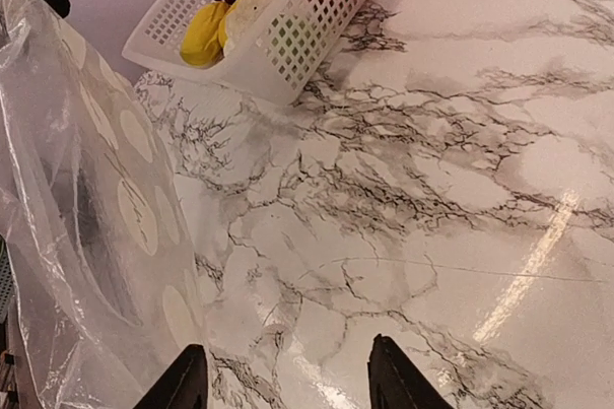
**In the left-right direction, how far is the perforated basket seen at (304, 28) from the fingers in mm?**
Right by 22 millimetres.

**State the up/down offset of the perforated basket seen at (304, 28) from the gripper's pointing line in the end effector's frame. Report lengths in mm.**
Up by 83 millimetres.

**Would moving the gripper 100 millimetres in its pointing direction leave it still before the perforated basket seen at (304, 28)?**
Yes.

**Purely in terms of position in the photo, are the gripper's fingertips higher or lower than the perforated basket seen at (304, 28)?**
Lower.

